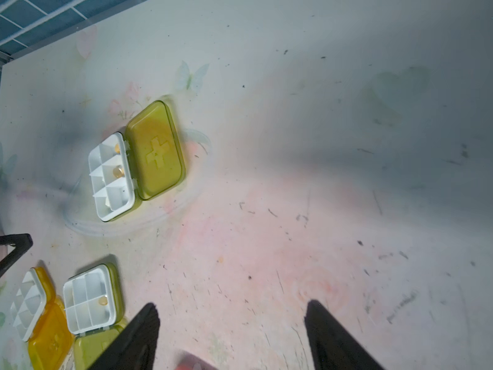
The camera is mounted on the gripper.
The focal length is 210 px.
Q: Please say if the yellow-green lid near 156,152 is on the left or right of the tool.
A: left
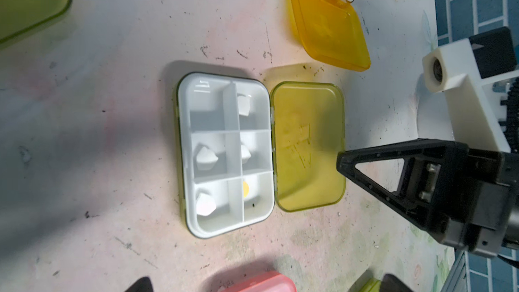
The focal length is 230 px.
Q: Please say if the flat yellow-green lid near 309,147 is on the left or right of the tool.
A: right
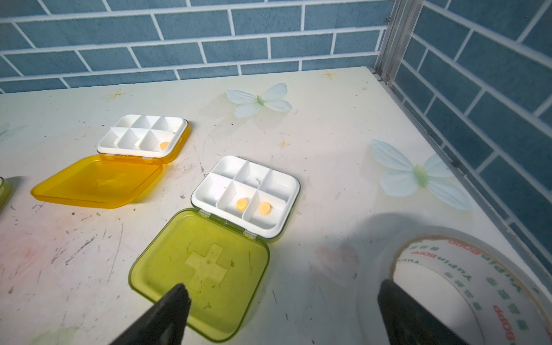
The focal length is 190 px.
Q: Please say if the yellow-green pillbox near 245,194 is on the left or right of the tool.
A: left
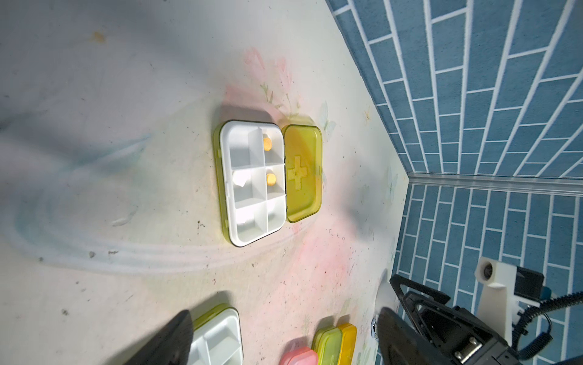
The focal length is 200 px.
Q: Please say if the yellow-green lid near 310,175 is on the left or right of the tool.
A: right
